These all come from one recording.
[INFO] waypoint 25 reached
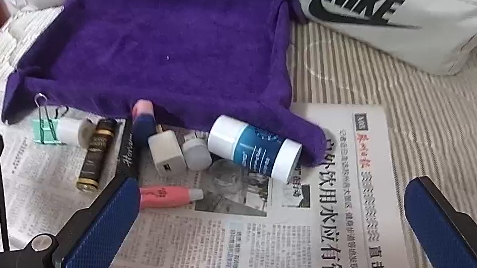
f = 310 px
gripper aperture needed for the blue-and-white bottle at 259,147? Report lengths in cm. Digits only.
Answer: 3.4
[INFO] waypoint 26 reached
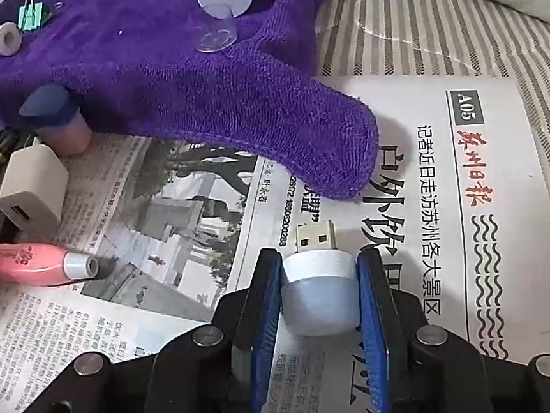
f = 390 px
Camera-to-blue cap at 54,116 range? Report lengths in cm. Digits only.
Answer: 15.1
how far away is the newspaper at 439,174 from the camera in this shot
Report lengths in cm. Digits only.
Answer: 14.6
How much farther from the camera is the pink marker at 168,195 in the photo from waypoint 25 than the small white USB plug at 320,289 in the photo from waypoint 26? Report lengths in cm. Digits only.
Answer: 12.7
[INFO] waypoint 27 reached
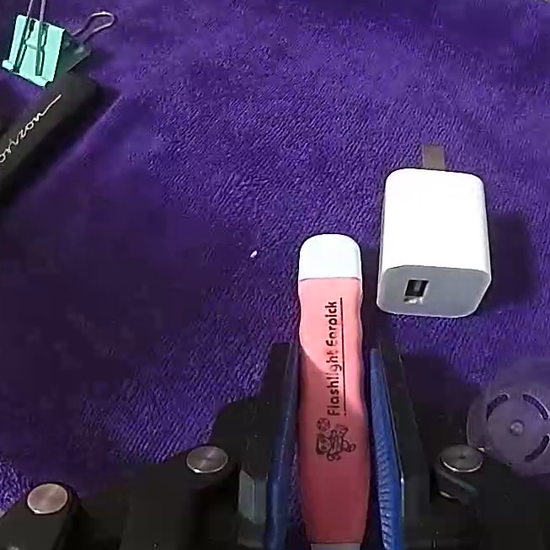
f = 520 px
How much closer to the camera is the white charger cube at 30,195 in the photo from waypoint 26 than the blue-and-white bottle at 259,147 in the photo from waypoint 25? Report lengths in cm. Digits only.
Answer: 11.6
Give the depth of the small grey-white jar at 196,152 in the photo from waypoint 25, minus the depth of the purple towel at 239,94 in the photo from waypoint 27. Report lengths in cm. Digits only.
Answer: 7.3
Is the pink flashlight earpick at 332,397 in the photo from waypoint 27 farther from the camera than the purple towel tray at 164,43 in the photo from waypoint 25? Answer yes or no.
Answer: no
